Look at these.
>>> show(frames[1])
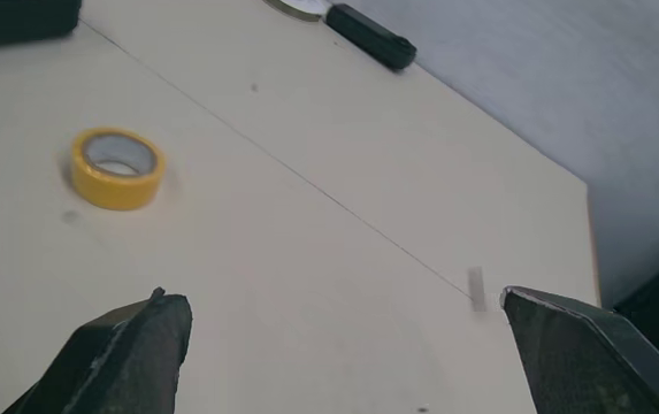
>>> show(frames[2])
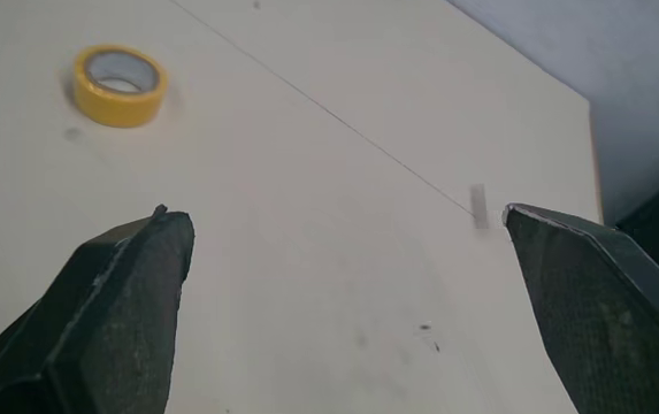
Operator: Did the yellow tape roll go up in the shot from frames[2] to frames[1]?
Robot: no
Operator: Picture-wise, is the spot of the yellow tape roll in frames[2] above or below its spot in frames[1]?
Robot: above
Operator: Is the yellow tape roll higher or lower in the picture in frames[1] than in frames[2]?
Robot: lower
